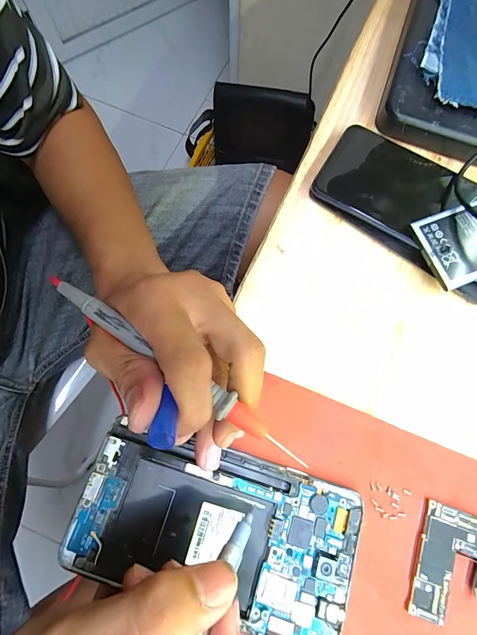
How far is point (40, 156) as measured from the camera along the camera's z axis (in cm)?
28.8

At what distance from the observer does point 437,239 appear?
0.215 metres

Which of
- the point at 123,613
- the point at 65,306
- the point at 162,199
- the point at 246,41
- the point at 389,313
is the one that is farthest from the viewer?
the point at 246,41

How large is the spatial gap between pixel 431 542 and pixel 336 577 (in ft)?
0.187

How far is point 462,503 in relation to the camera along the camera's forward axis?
187 millimetres

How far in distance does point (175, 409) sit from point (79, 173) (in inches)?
8.85

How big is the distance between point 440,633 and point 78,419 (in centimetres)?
89.4

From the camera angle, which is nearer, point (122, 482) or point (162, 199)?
point (122, 482)

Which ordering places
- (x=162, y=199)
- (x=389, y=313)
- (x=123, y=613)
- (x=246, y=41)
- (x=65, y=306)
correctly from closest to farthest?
(x=123, y=613) < (x=389, y=313) < (x=162, y=199) < (x=65, y=306) < (x=246, y=41)

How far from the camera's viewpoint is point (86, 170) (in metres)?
0.264

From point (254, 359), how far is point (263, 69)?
3.451 feet

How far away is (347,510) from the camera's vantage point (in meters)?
0.183

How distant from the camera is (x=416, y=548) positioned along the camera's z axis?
0.182m

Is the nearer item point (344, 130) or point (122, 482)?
point (122, 482)

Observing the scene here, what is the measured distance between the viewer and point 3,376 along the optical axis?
377 millimetres

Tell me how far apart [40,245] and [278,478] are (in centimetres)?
35.4

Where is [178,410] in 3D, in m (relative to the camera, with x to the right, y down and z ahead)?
(-0.024, 0.037, 0.137)

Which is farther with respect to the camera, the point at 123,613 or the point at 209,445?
the point at 209,445

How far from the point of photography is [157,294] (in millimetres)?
153

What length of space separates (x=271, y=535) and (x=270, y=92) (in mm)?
888

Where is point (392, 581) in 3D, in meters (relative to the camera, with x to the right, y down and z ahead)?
(0.084, 0.142, 0.180)

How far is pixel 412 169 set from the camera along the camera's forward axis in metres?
0.379

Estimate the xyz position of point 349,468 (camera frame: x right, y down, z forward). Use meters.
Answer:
(0.065, 0.087, 0.192)
